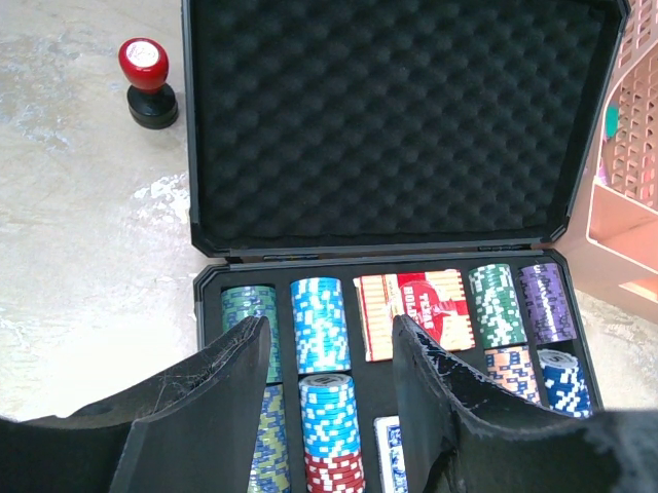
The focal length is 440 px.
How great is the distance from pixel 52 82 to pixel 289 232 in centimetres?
25.4

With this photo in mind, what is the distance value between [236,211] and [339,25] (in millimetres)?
151

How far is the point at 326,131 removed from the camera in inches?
13.13

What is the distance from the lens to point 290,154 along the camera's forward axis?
33.3 cm

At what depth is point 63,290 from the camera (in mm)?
350

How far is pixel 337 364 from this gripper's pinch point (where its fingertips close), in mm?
173

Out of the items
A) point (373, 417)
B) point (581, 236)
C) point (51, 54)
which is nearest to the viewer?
point (373, 417)

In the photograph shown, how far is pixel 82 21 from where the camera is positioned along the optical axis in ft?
1.393

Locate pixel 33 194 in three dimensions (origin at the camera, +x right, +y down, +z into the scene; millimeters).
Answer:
(-238, -42, 367)

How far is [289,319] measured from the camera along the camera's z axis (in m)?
0.327

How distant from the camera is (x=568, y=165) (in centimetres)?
38.7

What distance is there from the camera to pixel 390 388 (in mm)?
330

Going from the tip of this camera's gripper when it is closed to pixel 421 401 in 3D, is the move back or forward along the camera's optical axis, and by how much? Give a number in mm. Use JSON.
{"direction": "back", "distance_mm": 59}

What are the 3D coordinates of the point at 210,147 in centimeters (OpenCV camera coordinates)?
(-8.3, -6.9, 31.5)

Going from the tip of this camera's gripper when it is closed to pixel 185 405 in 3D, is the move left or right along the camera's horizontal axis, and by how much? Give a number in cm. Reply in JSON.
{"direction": "left", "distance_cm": 2.5}

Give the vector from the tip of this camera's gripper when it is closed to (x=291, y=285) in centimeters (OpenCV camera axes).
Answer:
(-2.8, 0.3, 18.6)

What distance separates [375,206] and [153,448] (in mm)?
316

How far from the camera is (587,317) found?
0.451 m

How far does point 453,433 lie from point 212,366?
5.6 centimetres

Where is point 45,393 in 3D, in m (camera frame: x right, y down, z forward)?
(-0.204, 0.107, 0.327)

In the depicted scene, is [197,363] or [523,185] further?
[523,185]

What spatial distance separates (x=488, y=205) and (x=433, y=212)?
56mm

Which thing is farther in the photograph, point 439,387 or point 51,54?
point 51,54

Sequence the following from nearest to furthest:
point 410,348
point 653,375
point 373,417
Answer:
point 410,348 < point 373,417 < point 653,375

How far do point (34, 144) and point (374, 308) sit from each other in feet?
1.026

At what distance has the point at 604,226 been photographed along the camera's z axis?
44.0cm

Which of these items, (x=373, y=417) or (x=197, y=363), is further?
(x=373, y=417)
